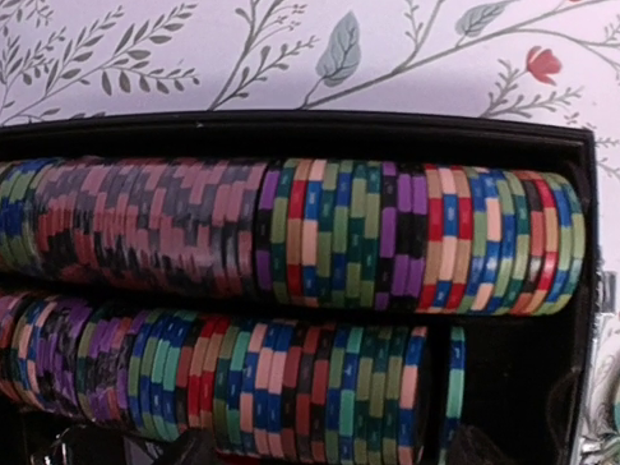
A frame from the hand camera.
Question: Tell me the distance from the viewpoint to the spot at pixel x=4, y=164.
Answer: 4.7 in

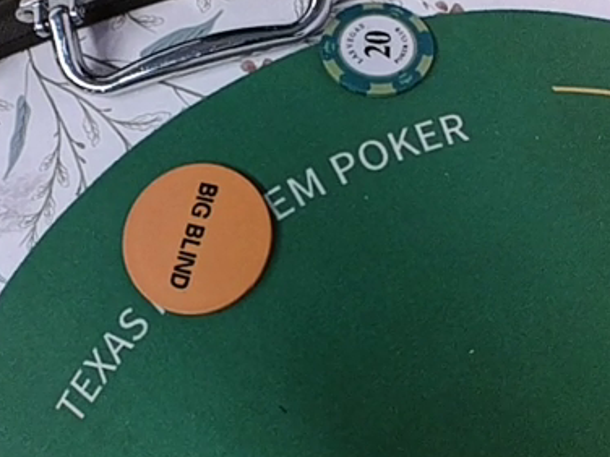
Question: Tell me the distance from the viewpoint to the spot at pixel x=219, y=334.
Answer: 6.5 in

